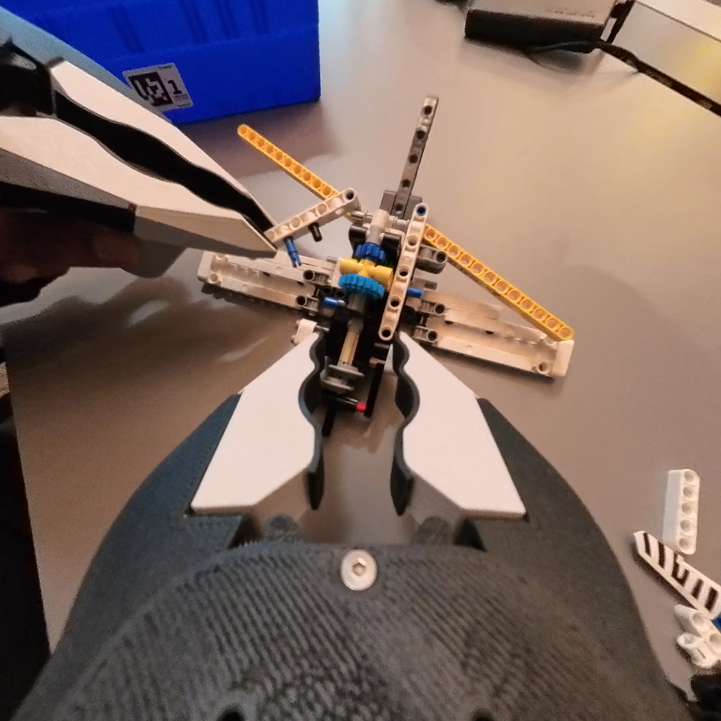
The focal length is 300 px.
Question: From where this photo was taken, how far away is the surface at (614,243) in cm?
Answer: approx. 21.6 centimetres

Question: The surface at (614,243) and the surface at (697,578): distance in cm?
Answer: approx. 20.0 centimetres

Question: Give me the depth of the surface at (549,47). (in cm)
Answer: approx. 29.2 centimetres

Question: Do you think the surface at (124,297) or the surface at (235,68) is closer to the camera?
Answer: the surface at (124,297)

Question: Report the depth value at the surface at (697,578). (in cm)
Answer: approx. 13.3 centimetres

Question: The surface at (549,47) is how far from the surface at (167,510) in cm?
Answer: approx. 46.2 centimetres

